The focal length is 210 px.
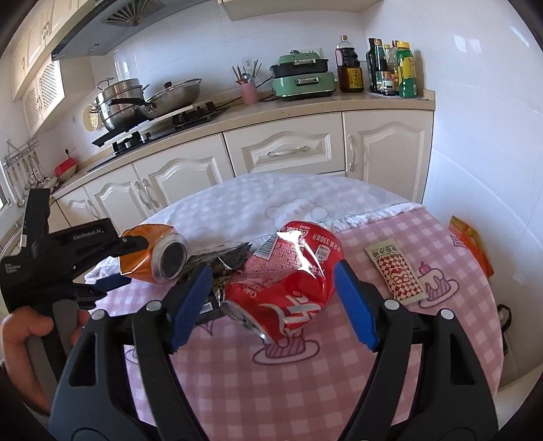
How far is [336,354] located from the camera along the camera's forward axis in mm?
133

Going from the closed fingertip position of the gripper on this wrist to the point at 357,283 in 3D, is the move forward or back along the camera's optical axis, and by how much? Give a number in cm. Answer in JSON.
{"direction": "back", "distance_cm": 3.8}

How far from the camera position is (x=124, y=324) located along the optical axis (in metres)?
0.060

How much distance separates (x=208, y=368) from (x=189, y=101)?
3.256ft

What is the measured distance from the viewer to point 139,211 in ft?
2.750

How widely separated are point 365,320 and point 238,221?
9.96 inches

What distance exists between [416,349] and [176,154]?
81.4 cm

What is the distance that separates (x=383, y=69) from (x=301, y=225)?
877mm

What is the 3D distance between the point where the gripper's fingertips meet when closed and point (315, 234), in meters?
0.060

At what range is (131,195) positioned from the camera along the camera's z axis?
2.585 ft

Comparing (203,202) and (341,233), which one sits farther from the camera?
(203,202)

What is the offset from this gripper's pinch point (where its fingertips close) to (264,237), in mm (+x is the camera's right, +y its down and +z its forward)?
(-11, -1, 134)

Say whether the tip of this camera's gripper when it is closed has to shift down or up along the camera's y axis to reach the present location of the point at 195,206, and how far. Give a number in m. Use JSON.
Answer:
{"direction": "up", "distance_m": 0.042}

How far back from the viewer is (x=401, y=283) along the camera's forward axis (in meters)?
0.166

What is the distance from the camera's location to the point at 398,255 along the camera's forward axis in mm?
194

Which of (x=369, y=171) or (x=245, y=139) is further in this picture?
(x=369, y=171)

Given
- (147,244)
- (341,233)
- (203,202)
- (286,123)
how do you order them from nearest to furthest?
(147,244) < (341,233) < (203,202) < (286,123)

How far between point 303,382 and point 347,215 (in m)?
0.209

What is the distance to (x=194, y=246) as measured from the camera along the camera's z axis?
27.6 centimetres

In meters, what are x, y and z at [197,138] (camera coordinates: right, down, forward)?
(-0.261, -0.246, 0.666)

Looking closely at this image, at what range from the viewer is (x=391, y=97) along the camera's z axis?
61.6cm

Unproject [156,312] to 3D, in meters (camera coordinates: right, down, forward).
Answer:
(-0.046, 0.041, 0.066)

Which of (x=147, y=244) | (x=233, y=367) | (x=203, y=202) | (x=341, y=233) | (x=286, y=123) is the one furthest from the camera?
(x=286, y=123)

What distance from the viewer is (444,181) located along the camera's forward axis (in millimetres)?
637

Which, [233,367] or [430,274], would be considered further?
[430,274]

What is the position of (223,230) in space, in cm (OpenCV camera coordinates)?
(-7.0, 3.0, 29.3)
